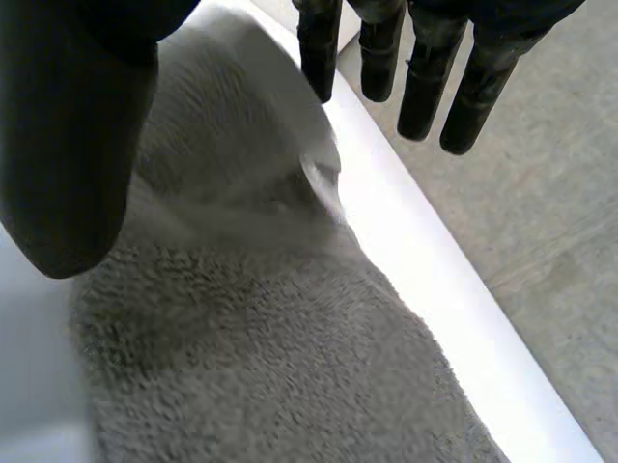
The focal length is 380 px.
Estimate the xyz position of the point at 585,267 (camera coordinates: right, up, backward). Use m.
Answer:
(0.385, -0.054, -0.518)

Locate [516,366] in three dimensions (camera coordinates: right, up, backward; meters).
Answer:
(0.267, -0.175, -0.477)

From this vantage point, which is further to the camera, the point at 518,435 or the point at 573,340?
the point at 573,340

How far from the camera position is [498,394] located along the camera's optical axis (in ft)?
1.33

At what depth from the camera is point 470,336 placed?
44.0cm

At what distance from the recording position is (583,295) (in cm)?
51.8

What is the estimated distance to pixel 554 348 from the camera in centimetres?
53.4

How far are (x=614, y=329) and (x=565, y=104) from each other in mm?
318

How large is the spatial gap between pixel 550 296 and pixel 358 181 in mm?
331

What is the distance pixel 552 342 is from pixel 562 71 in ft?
1.29

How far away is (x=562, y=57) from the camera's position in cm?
55.2

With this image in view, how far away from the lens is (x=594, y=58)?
1.735 feet

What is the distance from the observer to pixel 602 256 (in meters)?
0.51

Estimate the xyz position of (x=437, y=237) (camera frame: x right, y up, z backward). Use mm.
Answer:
(192, -14, -553)

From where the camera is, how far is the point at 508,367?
18.10 inches

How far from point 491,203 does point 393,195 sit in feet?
0.60

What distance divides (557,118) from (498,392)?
401 mm

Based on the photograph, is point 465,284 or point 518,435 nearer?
point 518,435

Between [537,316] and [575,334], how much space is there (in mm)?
49

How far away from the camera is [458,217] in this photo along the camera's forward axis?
63.0 cm

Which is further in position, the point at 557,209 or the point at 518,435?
the point at 557,209
